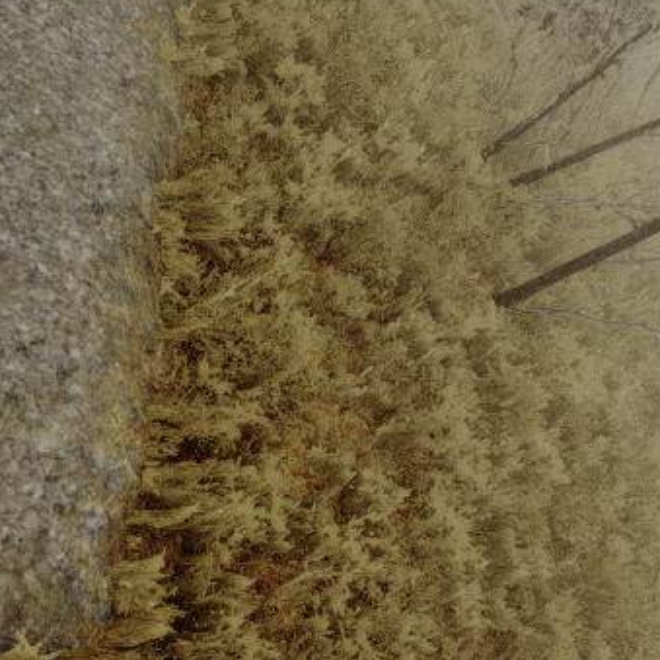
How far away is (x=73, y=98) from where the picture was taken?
342 cm

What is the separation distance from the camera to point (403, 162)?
19.0 ft

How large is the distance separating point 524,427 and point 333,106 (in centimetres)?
334

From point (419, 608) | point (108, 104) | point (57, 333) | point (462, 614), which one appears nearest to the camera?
point (57, 333)

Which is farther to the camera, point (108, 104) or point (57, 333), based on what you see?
point (108, 104)

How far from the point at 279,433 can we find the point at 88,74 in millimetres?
2467

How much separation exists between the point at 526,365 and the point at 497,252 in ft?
4.49

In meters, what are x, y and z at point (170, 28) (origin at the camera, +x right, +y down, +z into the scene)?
(-1.14, -2.12, 4.39)

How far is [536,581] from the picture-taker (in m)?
4.92

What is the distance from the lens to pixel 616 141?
21.0ft

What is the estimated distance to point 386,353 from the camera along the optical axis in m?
4.68

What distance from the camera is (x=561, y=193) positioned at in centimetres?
699

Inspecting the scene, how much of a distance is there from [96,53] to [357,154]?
2.49 metres

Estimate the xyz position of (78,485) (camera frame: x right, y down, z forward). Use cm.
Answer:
(-111, 69, 263)

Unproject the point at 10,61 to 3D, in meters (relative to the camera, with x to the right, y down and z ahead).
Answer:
(-1.71, -1.43, 3.24)

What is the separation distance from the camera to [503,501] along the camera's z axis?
4665 millimetres

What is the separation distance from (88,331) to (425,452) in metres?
2.74

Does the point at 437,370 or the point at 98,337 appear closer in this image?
the point at 98,337

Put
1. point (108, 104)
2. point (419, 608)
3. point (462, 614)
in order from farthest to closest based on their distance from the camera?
point (462, 614), point (419, 608), point (108, 104)

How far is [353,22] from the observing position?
615cm

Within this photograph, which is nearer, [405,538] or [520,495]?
[405,538]

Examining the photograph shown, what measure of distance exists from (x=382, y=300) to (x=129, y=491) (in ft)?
9.46

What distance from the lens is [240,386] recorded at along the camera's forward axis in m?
3.98
